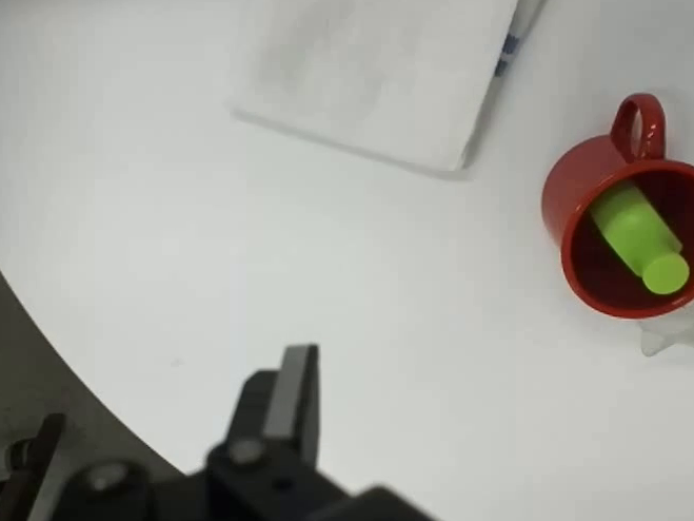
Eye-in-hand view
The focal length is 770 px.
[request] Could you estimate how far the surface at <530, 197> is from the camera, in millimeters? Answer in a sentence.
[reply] From where the picture was taken, the surface at <530, 197> is about 476mm away.
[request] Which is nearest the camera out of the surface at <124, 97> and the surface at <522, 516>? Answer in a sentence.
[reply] In the depth comparison of the surface at <124, 97> and the surface at <522, 516>, the closer one is the surface at <124, 97>.
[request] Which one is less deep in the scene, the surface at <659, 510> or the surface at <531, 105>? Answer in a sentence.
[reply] Of the surface at <659, 510> and the surface at <531, 105>, the lower depth value goes to the surface at <531, 105>.
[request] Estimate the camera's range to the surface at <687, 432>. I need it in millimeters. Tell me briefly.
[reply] The depth of the surface at <687, 432> is 552mm.
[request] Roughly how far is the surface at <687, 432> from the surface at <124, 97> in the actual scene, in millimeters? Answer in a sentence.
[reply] The distance from the surface at <687, 432> to the surface at <124, 97> is 446mm.
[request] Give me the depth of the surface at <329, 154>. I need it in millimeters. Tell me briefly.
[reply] From the lens, the surface at <329, 154> is about 463mm away.
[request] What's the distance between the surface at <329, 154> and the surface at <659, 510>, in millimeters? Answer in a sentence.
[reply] The Euclidean distance from the surface at <329, 154> to the surface at <659, 510> measures 379mm.
